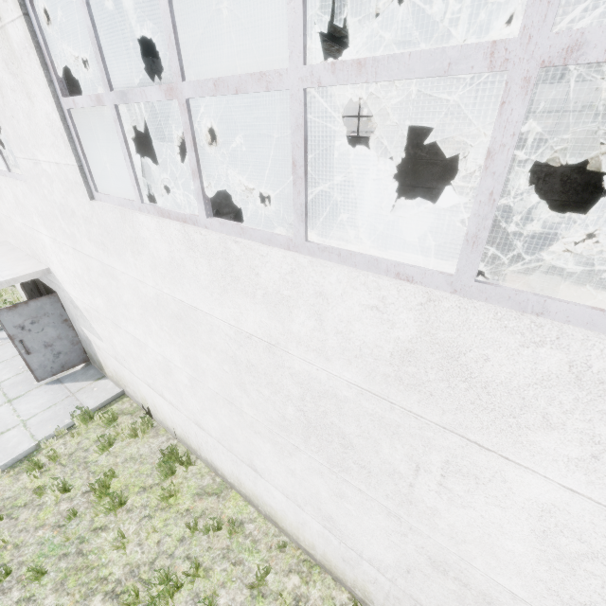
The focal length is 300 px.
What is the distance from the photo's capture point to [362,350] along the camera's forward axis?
7.22 ft

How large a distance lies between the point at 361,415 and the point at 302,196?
1.78m

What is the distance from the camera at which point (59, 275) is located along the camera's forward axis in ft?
21.3

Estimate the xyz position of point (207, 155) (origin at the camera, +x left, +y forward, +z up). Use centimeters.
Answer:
(477, 1520, 738)

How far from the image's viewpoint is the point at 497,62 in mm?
1200

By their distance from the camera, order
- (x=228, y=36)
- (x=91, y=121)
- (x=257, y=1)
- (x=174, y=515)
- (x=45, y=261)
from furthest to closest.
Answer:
1. (x=228, y=36)
2. (x=91, y=121)
3. (x=257, y=1)
4. (x=45, y=261)
5. (x=174, y=515)

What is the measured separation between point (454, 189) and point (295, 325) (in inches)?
647

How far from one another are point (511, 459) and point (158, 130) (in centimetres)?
1579

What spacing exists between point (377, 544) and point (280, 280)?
3065 mm

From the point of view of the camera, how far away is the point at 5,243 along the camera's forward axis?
812cm

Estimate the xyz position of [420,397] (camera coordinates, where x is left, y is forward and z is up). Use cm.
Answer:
(-80, 206, -64)

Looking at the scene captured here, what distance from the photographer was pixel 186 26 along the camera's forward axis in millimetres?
10773

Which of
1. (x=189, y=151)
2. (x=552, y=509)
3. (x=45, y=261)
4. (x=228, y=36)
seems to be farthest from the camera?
(x=228, y=36)

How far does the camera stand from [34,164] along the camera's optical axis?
457cm

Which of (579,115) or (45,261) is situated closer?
(45,261)

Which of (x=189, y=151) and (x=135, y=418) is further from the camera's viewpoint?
(x=135, y=418)

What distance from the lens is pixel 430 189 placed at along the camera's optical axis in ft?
53.5

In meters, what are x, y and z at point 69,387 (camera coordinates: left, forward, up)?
(5.96, 7.73, -2.16)

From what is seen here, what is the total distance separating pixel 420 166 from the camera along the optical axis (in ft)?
52.8

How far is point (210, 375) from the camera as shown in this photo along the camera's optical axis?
3.99 m

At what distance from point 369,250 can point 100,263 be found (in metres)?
11.0

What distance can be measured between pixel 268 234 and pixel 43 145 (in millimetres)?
3991

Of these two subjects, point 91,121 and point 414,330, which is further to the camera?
point 91,121
